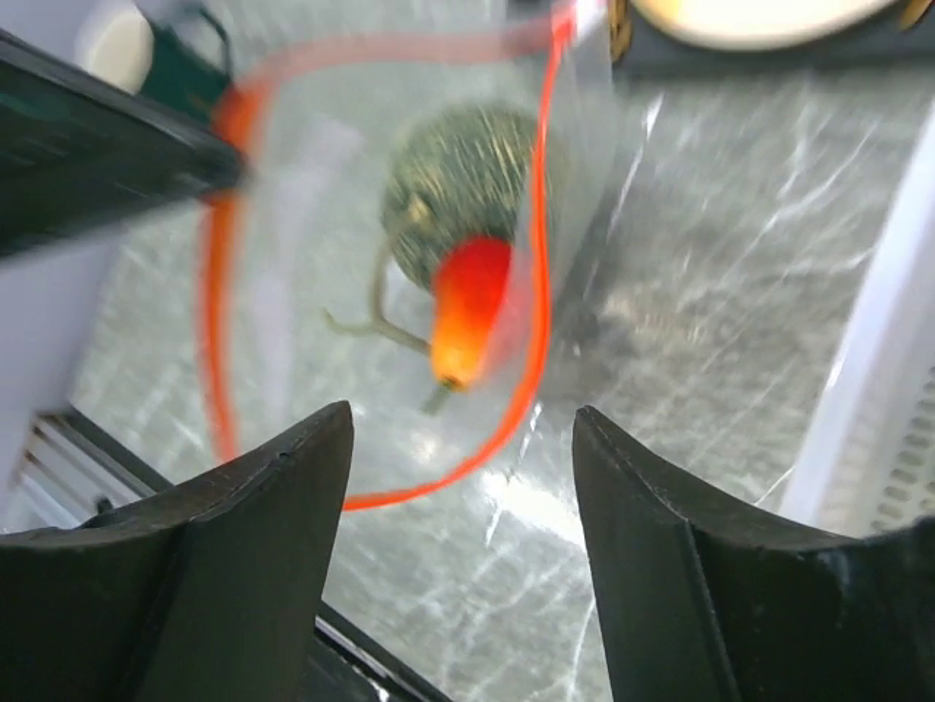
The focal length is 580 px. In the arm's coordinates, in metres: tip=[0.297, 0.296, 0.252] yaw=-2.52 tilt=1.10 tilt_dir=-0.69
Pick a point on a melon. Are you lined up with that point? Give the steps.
Melon: pixel (468, 182)
Going straight down, the gripper lands at: (645, 431)
Offset right in the image: about -0.059 m
Offset up in the image: about 0.125 m
Image right, in the arm's axes = (cos(yaw), sin(yaw)) = (cos(-2.52), sin(-2.52)) = (-0.813, -0.582)
Image up, in the arm's axes = (-sin(yaw), cos(yaw)) = (0.582, -0.813)
Move = offset right * image right + offset up * image up = -0.059 * (-0.813, -0.582) + 0.125 * (0.582, -0.813) = (0.121, -0.067) m
Goal = tip + move = (0.297, 0.296) + (0.121, -0.067) = (0.418, 0.229) m
Length of the move = sqrt(0.121^2 + (-0.067)^2) = 0.138 m
Lined up (within 0.02 m)? 0.138 >= 0.02, so no
